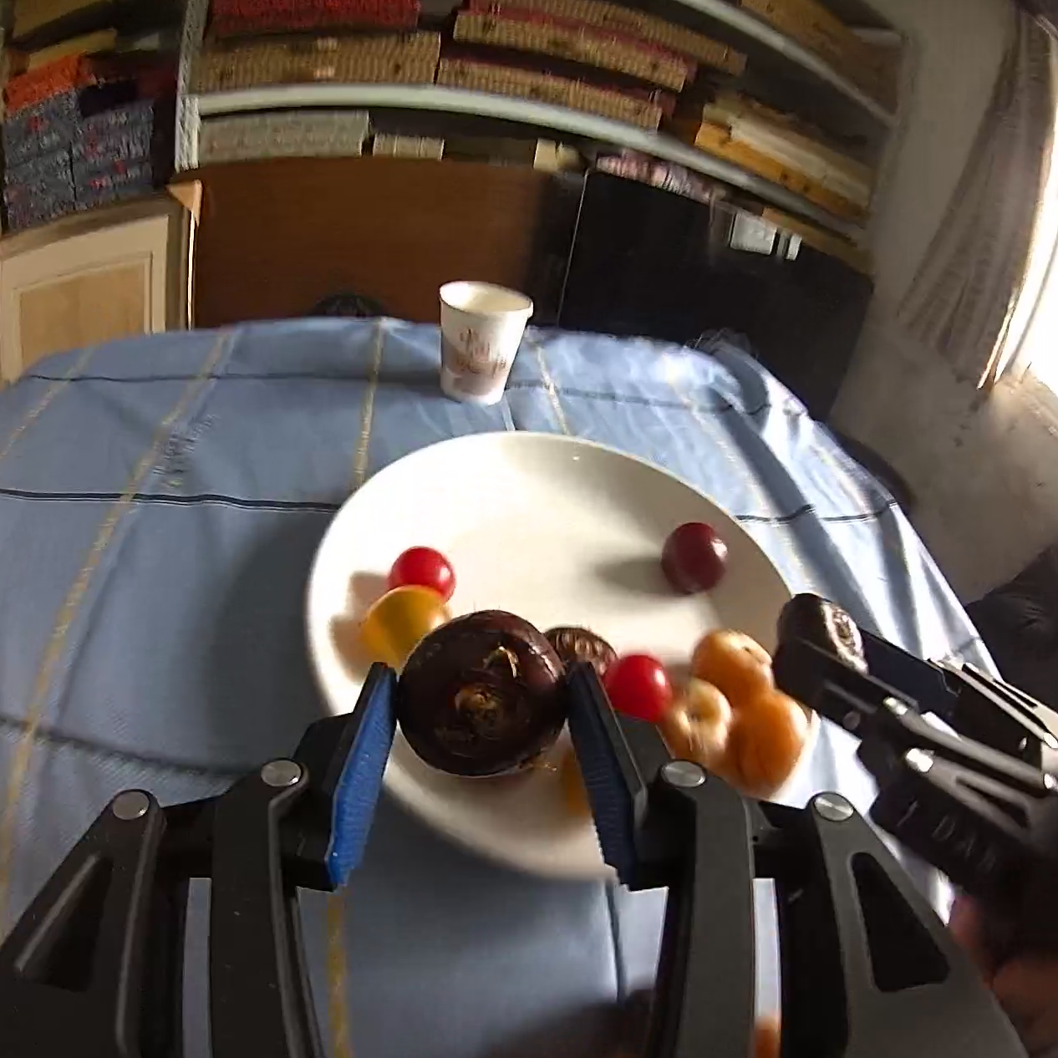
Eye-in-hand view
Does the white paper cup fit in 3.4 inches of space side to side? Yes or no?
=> Yes
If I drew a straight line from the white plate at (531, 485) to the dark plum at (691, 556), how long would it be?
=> 4.2 inches
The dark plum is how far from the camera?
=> 10.6 inches
